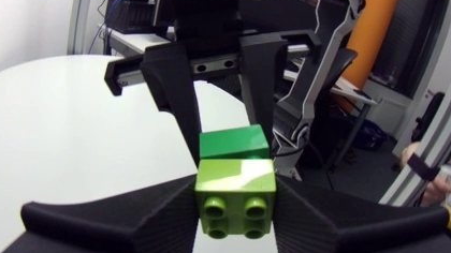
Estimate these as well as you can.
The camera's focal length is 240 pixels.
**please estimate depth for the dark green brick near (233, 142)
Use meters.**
0.107

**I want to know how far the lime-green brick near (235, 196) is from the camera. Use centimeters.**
8.9

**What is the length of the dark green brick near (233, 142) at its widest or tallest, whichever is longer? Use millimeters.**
30

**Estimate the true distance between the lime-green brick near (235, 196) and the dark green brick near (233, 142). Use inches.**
1.0

